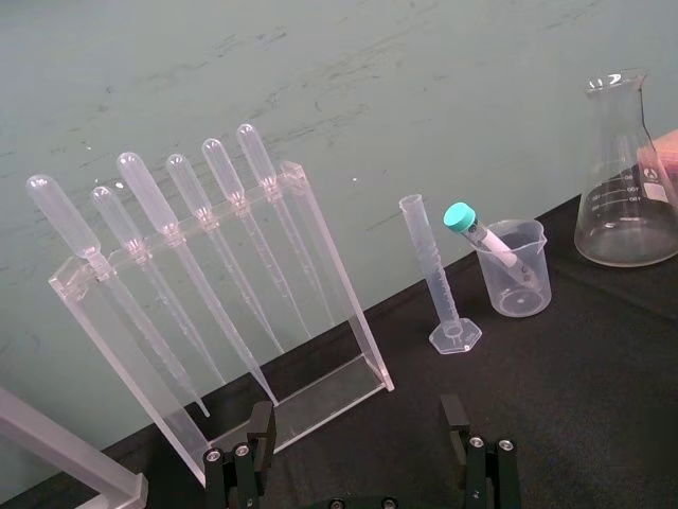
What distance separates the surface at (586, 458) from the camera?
8.5 inches
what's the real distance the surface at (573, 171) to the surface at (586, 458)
26.3 inches
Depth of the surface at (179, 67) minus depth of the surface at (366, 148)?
-4.1 inches
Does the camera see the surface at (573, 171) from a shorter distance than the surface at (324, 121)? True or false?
false
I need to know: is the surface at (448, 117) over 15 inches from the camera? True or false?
true
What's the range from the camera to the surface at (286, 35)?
21.5 inches
